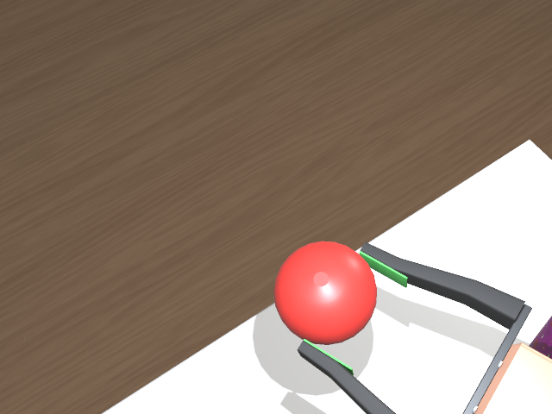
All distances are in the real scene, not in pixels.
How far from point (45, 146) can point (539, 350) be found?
57.05 inches

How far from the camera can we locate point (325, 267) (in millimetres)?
526

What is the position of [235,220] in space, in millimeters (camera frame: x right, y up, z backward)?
(-95, -31, -1809)

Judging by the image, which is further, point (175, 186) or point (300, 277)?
point (175, 186)

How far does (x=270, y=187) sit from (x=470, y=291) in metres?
1.338

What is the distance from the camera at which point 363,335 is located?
0.820 metres

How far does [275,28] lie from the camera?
83.69 inches

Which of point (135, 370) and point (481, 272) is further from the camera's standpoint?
point (135, 370)

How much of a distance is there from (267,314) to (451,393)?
0.204 m

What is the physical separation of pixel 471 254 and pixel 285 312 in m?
0.398

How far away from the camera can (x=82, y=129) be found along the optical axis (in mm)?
1942

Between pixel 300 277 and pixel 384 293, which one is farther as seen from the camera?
pixel 384 293

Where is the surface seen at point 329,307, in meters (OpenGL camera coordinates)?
(0.036, -0.067, -0.519)

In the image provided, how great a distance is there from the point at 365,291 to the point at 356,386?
0.063 metres

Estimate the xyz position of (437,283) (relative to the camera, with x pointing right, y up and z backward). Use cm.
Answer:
(11.1, -5.2, -53.7)

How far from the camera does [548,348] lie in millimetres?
731

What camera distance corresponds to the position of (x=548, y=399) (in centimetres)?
49.8

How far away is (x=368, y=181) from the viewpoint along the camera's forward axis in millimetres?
1869

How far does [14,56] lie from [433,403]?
5.406 ft

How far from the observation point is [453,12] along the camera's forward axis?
85.18 inches

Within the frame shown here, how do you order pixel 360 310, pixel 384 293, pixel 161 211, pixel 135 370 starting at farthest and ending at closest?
pixel 161 211 → pixel 135 370 → pixel 384 293 → pixel 360 310

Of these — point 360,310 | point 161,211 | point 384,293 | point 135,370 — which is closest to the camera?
point 360,310

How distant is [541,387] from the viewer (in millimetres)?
502
